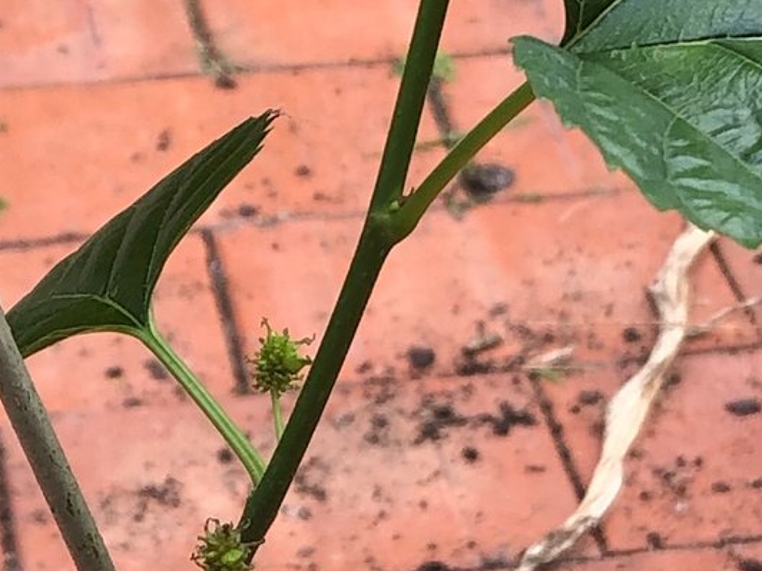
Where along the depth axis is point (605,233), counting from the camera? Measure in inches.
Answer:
49.6 in
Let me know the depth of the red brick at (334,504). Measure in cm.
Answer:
110.7 cm
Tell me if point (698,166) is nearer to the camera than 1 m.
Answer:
yes
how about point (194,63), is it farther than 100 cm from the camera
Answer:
yes
